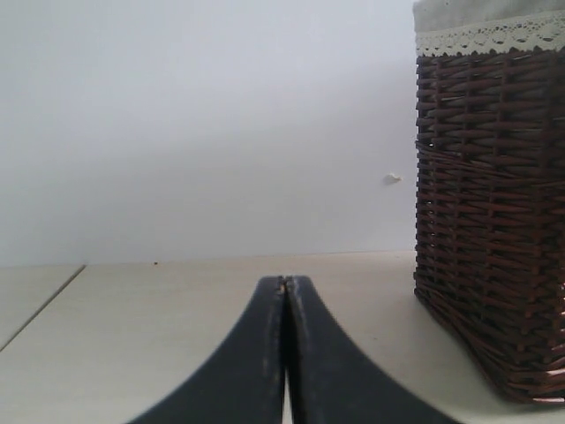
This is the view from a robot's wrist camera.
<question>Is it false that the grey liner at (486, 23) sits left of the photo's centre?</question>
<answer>Yes</answer>
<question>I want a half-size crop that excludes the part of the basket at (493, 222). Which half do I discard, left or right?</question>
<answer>Right</answer>
